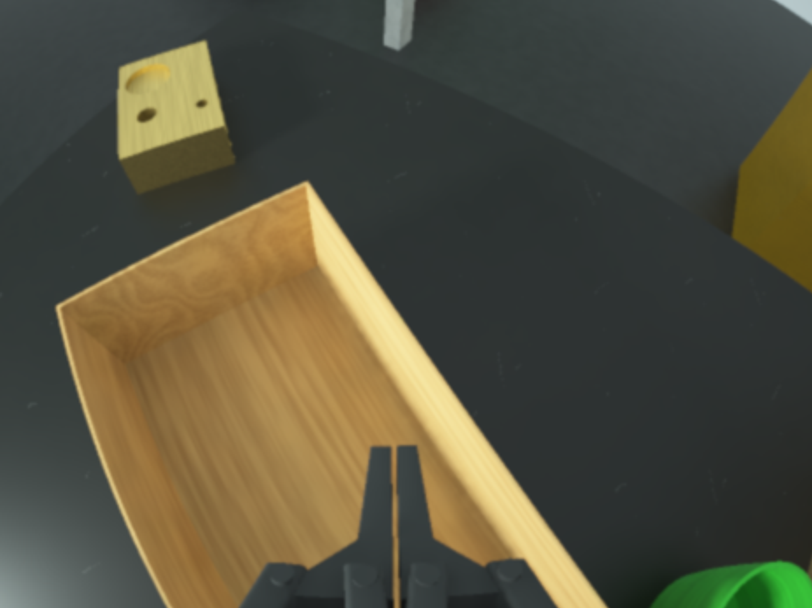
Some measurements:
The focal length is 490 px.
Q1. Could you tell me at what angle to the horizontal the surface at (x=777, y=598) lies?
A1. 87°

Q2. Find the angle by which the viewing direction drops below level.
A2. 64°

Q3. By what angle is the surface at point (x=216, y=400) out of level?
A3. 0°

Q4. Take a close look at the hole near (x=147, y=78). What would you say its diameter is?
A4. 1.6 inches

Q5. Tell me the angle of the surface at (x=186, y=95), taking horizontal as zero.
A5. 0°

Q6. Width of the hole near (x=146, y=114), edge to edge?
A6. 0.7 inches

